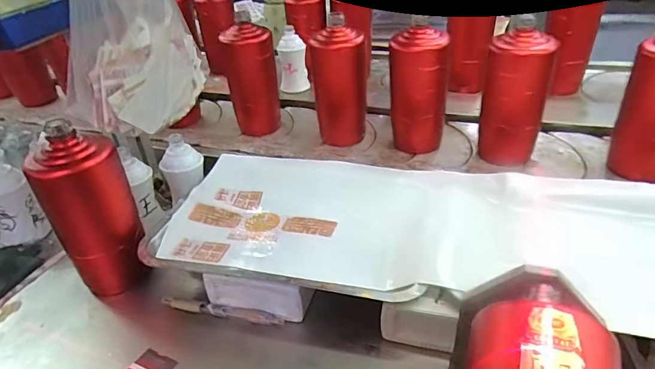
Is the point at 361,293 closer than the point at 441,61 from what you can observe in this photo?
Yes

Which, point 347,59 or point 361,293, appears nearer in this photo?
point 361,293

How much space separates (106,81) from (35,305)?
263 millimetres

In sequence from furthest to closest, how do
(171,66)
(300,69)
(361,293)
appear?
(300,69) → (171,66) → (361,293)

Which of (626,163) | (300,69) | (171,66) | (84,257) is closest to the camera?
(84,257)

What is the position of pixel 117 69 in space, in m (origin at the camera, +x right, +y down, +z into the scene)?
(-0.230, -0.126, 0.478)

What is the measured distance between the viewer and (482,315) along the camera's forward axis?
0.284 meters

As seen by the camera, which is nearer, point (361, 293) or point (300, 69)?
point (361, 293)

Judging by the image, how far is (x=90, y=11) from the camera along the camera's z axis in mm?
449

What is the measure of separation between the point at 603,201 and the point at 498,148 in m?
0.159

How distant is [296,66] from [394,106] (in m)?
0.270

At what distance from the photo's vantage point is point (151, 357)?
417 mm

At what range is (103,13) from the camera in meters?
0.457

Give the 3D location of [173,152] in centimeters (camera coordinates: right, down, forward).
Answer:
(-20.1, -4.2, 56.9)

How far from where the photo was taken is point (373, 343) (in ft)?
1.352

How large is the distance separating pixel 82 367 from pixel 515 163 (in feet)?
1.866

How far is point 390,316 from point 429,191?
6.94 inches

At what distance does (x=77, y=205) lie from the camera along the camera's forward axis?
43.5 centimetres

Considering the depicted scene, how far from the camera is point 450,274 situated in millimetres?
420

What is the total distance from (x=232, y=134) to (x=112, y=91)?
0.284 m

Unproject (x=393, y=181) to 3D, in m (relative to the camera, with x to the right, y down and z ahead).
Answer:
(0.083, -0.003, 0.548)

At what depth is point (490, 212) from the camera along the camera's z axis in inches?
18.95

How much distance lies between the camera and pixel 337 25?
0.619 meters
